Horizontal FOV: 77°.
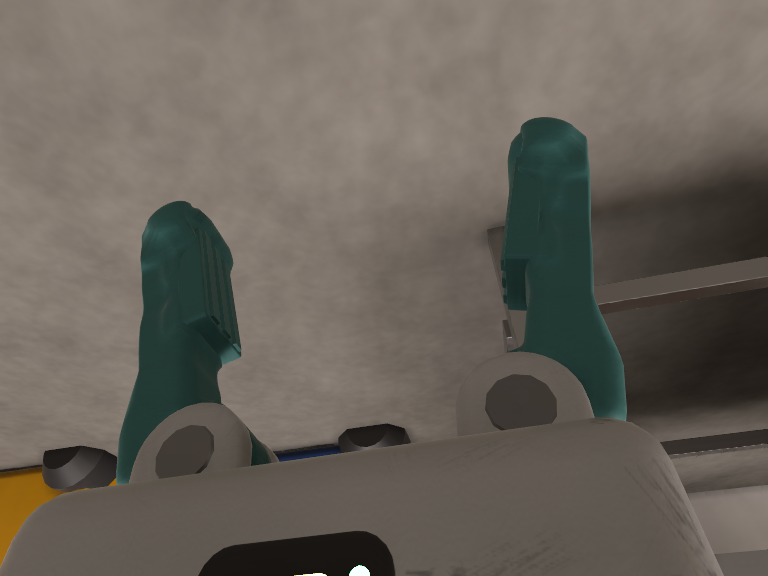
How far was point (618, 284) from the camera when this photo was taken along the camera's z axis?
1.008 m

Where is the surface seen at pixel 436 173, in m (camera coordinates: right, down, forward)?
(0.115, -0.250, 1.050)

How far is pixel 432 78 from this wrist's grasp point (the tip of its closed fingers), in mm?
854

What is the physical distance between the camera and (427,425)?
204.4cm

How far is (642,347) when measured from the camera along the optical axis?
163.5 cm

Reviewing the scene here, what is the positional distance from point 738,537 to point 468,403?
11.989 ft

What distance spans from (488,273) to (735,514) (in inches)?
107.00

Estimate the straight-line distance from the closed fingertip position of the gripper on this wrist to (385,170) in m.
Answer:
0.947

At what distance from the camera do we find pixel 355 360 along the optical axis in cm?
162.4

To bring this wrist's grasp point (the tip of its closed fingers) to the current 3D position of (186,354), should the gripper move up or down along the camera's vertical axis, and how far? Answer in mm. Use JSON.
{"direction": "down", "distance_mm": 35}

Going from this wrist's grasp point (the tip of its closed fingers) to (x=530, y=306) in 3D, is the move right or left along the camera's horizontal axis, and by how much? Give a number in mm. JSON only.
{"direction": "right", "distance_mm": 31}

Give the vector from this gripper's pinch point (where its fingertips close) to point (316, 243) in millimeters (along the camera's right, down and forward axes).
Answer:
(-162, -88, 1077)

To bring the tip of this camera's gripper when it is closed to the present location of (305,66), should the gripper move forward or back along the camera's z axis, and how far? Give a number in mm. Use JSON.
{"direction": "forward", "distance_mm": 740}

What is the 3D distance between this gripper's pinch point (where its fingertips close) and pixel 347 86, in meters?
0.850

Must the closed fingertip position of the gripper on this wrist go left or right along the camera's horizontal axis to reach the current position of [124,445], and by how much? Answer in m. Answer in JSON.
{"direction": "left", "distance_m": 0.036}

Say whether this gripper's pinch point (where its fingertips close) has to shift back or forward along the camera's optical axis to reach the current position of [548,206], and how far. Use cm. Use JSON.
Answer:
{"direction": "back", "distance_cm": 3.0}

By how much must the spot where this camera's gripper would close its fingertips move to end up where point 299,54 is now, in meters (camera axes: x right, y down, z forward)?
(-0.142, -0.387, 0.724)

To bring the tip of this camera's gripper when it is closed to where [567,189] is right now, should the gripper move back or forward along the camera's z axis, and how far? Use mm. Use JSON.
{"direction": "back", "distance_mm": 27}

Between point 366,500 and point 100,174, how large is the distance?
46.04 inches

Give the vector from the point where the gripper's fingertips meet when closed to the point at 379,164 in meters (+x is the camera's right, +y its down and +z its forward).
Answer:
(-0.003, -0.241, 0.906)
